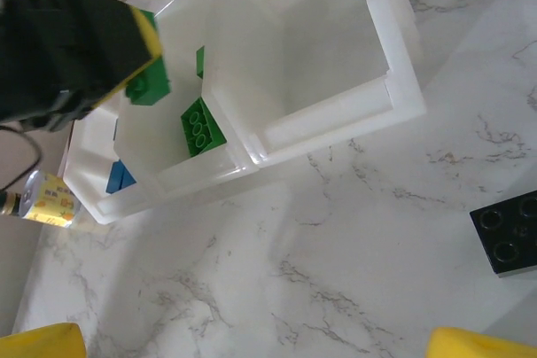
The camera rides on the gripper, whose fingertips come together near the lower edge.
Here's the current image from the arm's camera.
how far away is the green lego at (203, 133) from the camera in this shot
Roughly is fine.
Around 33 centimeters

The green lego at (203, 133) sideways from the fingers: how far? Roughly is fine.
5 centimeters left

